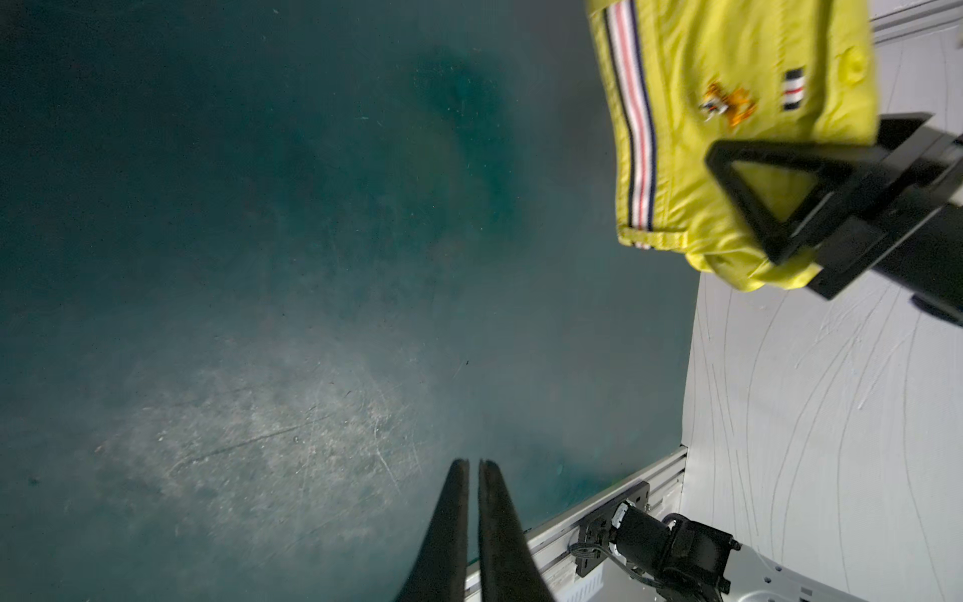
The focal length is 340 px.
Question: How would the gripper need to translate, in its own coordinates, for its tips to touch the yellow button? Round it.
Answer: Right: 20 centimetres, up: 11 centimetres, forward: 14 centimetres.

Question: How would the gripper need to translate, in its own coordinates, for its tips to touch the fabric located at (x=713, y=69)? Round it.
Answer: Right: 15 centimetres, up: 11 centimetres, forward: 18 centimetres.

